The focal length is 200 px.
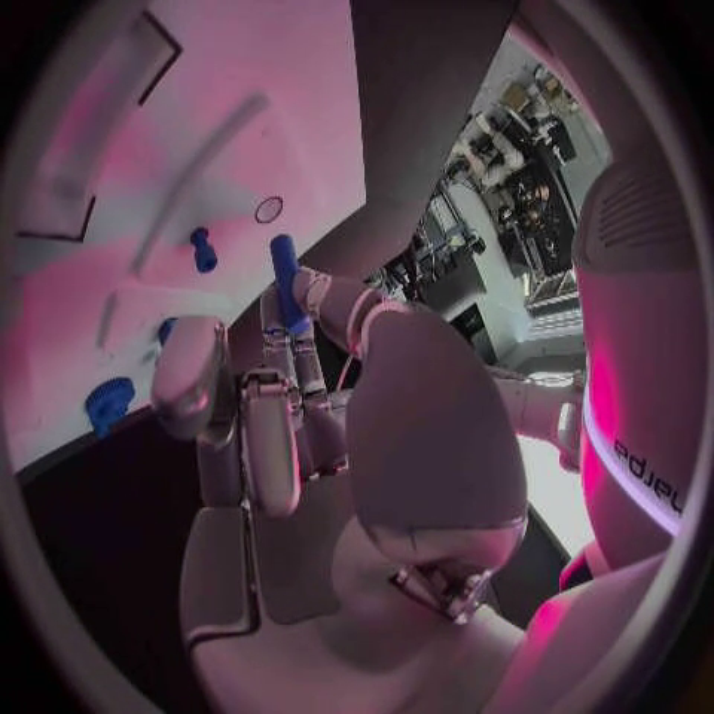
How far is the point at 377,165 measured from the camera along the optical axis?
0.543 feet

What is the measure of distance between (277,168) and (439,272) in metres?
1.54

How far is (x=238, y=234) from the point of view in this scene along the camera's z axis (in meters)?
0.12

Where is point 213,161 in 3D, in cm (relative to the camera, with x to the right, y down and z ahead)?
(-6.9, -7.8, 6.7)

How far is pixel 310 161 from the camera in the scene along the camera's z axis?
11.5cm

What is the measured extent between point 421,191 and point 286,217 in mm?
247

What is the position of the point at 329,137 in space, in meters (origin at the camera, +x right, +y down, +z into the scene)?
(-0.015, -0.120, 0.106)

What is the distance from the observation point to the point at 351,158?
137 mm

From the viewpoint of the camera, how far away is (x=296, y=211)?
0.15 m

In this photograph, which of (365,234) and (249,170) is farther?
(365,234)

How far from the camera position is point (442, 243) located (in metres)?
1.33

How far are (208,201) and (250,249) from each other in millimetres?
66

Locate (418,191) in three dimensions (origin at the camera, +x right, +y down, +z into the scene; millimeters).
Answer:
(109, -215, 273)

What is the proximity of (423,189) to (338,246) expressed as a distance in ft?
0.54

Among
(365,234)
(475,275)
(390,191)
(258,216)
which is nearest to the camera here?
(258,216)

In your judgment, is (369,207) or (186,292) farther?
(369,207)

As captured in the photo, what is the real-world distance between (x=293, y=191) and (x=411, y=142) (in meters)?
0.13

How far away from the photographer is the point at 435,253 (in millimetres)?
1370

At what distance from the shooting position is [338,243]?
27.4cm

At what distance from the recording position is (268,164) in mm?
95

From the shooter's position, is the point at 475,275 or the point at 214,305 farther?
the point at 475,275

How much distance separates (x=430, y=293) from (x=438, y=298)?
0.210 feet

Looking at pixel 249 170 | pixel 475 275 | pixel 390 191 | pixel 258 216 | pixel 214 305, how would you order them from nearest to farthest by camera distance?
1. pixel 249 170
2. pixel 258 216
3. pixel 214 305
4. pixel 390 191
5. pixel 475 275
